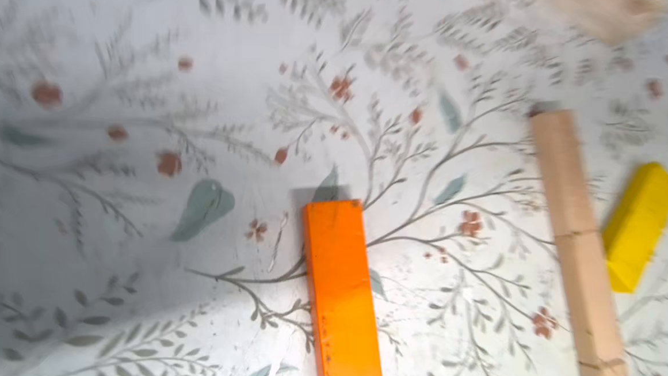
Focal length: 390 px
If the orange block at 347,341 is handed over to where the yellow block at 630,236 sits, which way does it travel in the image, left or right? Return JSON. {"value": "right"}
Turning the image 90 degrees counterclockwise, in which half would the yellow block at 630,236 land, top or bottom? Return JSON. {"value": "top"}
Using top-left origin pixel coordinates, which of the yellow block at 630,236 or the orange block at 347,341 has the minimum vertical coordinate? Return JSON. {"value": "the yellow block"}
